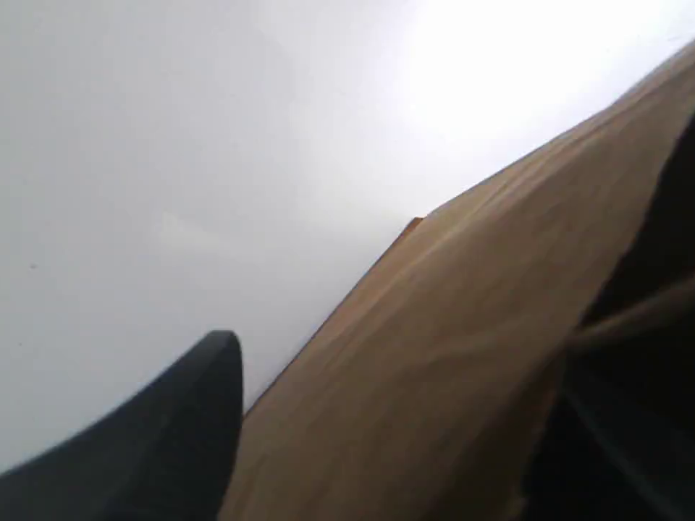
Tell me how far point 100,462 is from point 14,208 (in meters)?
0.289

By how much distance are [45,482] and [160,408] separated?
0.066ft

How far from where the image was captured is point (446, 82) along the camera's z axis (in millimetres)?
405

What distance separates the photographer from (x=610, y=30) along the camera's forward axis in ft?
1.460

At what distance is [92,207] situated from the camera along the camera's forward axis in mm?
335

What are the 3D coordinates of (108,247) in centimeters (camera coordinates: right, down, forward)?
(-11.9, -0.7, 33.3)

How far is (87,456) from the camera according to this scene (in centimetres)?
7.7

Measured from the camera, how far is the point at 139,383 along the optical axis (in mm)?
322

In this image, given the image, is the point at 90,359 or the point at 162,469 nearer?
the point at 162,469

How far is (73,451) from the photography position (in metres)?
0.078

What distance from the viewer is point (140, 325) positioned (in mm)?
328

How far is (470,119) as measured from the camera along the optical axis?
40.2 centimetres

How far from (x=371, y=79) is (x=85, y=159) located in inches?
6.62

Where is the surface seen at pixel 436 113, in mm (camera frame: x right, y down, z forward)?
(55, -91, 398)

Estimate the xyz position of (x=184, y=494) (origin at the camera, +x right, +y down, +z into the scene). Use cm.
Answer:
(-2.2, 3.1, 9.1)

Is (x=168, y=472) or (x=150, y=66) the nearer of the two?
(x=168, y=472)

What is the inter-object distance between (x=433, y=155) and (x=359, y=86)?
0.061 metres

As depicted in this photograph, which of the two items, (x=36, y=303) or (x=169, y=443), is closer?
(x=169, y=443)

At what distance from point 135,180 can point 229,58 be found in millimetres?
90

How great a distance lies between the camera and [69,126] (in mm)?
342

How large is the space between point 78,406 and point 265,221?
0.413 ft
